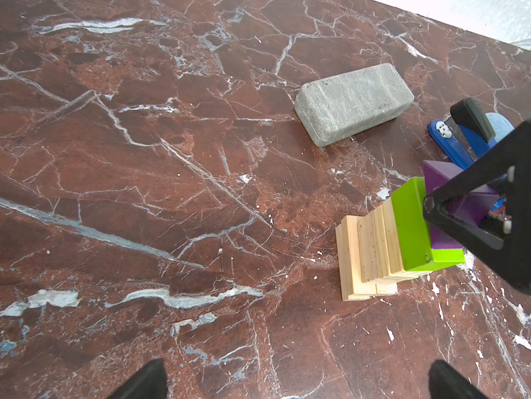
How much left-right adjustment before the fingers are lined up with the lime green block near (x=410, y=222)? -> It's 0.084 m right.
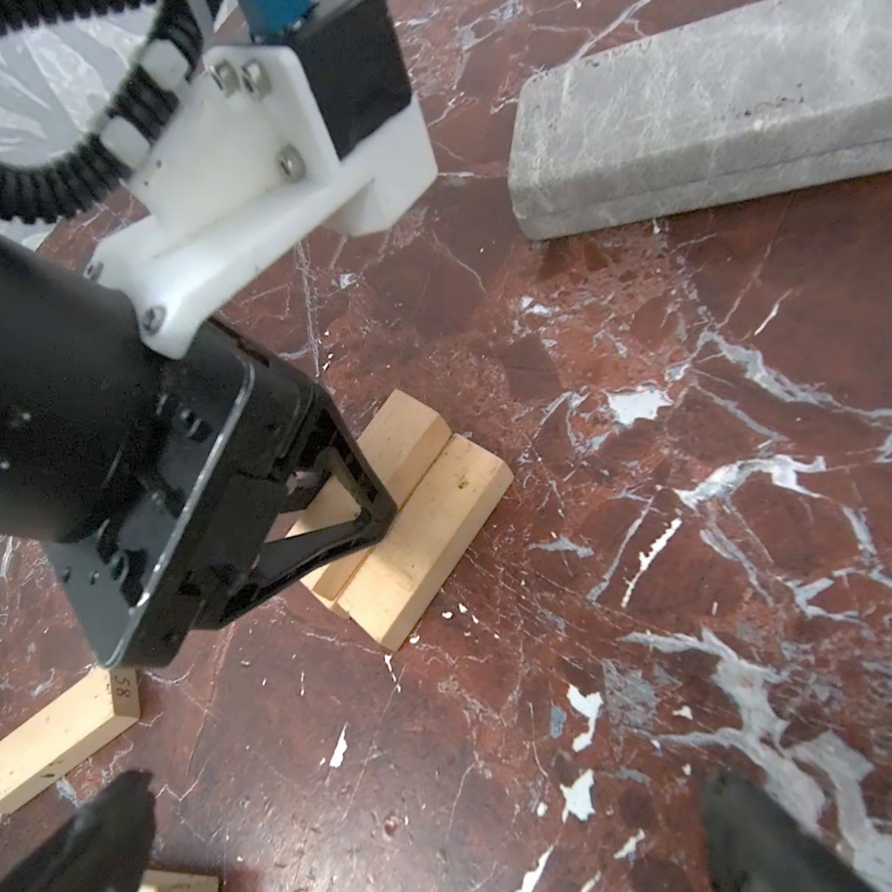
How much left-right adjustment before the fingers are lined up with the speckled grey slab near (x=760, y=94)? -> It's 0.123 m right.
